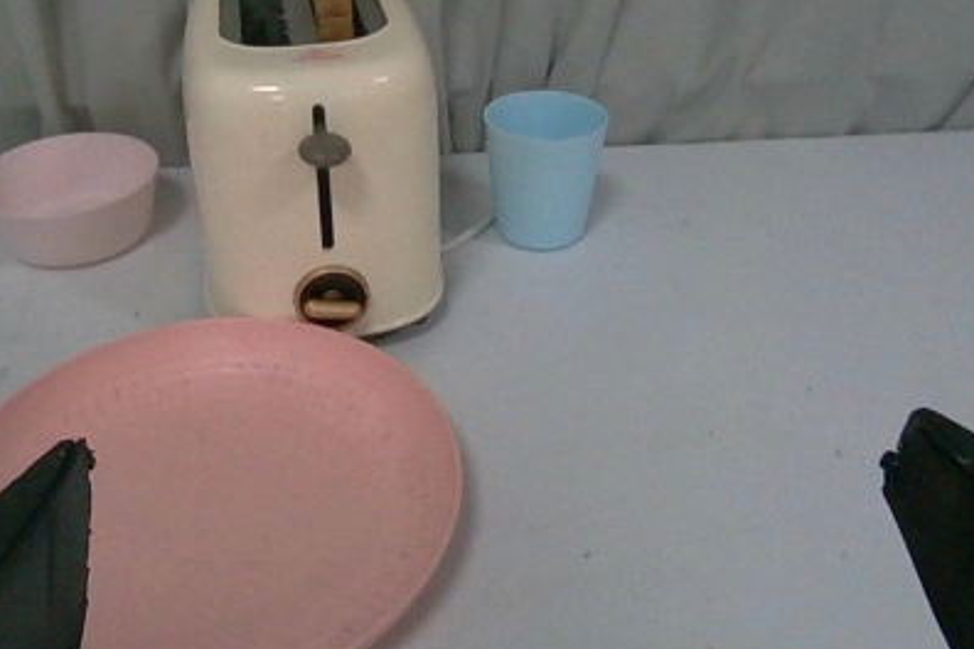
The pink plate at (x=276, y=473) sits 37.9 centimeters from the gripper's fingertips.
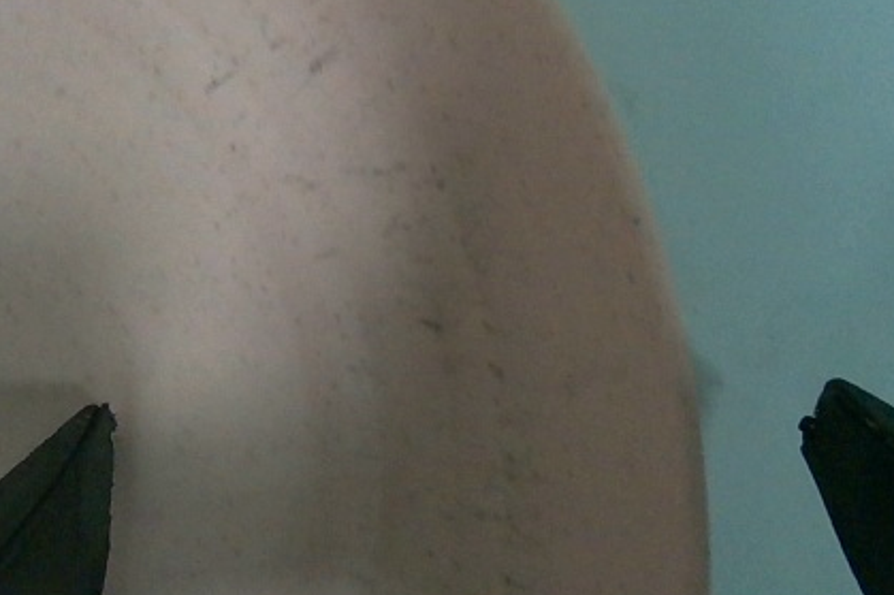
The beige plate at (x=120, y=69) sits 6.0 centimeters from the gripper's fingertips.
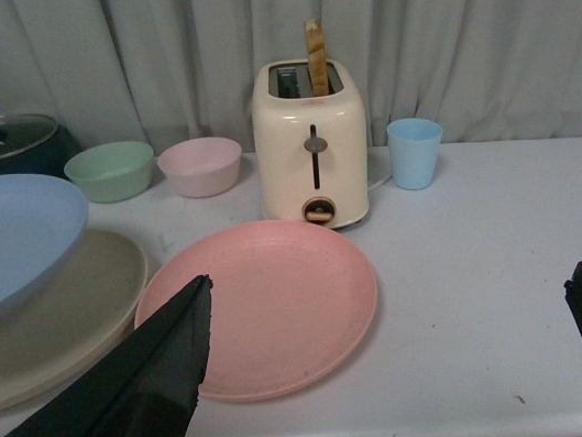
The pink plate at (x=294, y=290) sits 37.9 centimeters from the gripper's fingertips.
